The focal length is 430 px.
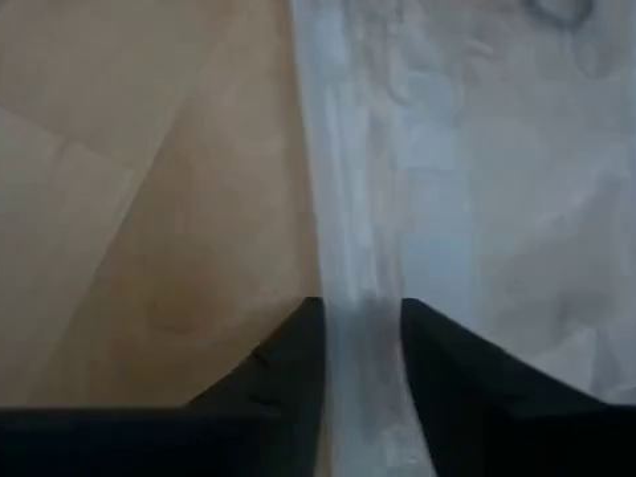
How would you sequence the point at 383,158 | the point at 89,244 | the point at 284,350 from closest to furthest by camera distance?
the point at 284,350, the point at 89,244, the point at 383,158

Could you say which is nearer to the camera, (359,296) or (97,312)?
(97,312)

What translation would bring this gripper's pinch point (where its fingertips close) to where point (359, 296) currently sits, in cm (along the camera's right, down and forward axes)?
(-0.1, -0.5, 0.5)

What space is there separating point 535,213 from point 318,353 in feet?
0.315

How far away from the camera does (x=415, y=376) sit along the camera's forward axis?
9.1cm

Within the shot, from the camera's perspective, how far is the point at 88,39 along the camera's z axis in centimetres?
10.0

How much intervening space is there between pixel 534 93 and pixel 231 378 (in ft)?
0.465

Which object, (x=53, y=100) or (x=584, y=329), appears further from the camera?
(x=584, y=329)

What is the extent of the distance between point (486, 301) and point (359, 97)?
0.072 m

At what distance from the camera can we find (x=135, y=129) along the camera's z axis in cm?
10.1

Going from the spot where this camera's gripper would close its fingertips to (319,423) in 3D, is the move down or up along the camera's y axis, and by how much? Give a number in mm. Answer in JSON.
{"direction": "down", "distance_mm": 25}

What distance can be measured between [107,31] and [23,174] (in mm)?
39

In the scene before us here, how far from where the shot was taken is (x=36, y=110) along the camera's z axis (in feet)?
0.311

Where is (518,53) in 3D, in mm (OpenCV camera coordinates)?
(70, -65, 149)

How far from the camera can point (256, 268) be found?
107 mm

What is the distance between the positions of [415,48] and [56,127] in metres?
0.102

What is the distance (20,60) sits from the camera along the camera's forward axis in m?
0.095

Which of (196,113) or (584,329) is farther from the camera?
(584,329)

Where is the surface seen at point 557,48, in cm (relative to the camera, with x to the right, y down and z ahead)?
(8.8, -7.0, 15.5)

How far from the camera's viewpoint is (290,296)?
0.109m

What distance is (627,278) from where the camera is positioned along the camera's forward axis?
0.153 meters

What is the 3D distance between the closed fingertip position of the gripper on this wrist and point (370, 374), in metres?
0.016

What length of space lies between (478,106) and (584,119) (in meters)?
0.049

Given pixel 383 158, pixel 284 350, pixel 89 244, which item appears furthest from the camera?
pixel 383 158

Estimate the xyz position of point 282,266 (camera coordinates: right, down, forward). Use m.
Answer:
(-0.009, 0.007, 0.110)

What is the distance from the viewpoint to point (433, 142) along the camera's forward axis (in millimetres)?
131

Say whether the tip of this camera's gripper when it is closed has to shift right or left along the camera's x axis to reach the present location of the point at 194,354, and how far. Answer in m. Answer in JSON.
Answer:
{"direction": "left", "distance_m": 0.041}
